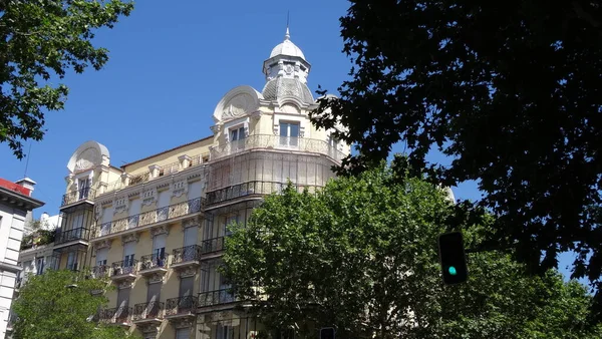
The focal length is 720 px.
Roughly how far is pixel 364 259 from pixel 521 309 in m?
7.09

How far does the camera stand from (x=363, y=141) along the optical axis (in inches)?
560

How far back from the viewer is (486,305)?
95.5 ft

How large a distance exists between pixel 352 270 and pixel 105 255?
22.9 m

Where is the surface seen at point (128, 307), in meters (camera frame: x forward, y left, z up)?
(43.00, 10.21, -8.19)

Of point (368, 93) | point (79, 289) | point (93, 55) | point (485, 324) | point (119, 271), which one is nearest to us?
point (368, 93)

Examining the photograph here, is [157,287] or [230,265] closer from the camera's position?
[230,265]

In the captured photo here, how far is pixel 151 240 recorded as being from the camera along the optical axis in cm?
4419

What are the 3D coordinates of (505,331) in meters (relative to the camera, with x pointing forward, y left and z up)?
(29.06, -8.19, -6.50)

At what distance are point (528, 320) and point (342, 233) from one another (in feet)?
28.8

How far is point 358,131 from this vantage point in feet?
45.9

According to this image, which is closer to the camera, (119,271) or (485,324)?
(485,324)

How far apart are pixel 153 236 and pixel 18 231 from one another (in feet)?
37.3

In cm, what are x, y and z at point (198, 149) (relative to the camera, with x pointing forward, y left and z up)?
(4506, 640, 122)

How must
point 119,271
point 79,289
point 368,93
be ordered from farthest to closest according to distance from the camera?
point 119,271, point 79,289, point 368,93

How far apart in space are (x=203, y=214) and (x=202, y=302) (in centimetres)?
518

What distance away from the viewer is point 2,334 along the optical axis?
30.3m

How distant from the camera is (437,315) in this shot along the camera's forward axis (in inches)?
1141

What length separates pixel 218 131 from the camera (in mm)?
43812

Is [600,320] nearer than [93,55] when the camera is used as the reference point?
Yes

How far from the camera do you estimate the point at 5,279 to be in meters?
32.0

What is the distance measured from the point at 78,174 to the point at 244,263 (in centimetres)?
2328

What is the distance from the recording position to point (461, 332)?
28.2 m
